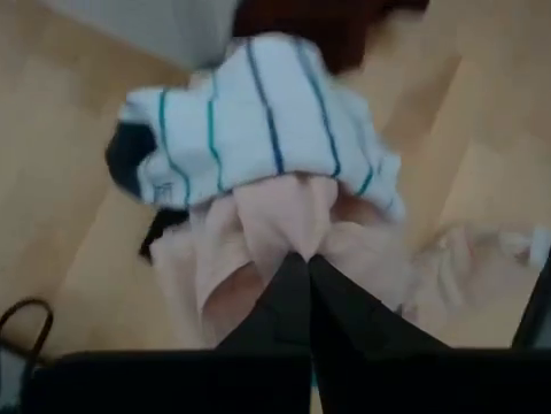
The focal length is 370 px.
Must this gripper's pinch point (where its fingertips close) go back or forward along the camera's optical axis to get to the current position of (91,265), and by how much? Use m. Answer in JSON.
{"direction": "forward", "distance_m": 0.234}

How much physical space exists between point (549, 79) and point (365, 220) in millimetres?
393

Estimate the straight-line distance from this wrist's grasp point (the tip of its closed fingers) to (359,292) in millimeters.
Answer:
30

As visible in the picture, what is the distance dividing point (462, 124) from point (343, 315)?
14.91 inches

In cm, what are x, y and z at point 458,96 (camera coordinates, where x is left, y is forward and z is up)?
(-19.2, 38.9, 11.6)

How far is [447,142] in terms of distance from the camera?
38.3 centimetres

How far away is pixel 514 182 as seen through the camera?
15.16 inches

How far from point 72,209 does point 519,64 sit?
1.582 feet

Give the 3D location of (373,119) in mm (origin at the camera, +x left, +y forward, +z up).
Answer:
(-100, 378, 89)

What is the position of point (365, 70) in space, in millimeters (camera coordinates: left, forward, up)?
(-93, 383, 140)

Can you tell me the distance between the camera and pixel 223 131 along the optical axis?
5.60 inches

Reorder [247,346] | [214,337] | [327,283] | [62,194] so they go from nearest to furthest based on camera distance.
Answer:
[247,346], [327,283], [214,337], [62,194]

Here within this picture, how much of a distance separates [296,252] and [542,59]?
0.44m

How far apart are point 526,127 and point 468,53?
99 millimetres

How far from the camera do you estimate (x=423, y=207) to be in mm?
374

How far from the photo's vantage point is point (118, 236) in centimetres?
34.7

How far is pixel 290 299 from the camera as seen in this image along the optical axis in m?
0.08

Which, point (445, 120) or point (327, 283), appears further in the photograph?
point (445, 120)

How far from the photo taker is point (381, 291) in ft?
0.41

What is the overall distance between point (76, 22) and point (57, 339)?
0.999 ft

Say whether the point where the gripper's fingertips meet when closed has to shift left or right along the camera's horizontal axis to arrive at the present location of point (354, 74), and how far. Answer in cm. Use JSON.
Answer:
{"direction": "right", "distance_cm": 7.0}

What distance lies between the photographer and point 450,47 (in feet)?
1.29

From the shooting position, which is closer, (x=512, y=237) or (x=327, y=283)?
(x=327, y=283)

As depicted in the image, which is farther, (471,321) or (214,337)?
(471,321)

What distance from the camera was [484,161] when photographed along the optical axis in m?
0.38

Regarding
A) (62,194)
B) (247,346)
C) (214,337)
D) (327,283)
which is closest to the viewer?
(247,346)

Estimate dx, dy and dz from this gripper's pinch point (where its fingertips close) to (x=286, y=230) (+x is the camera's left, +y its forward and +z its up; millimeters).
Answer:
(7, 8, 13)
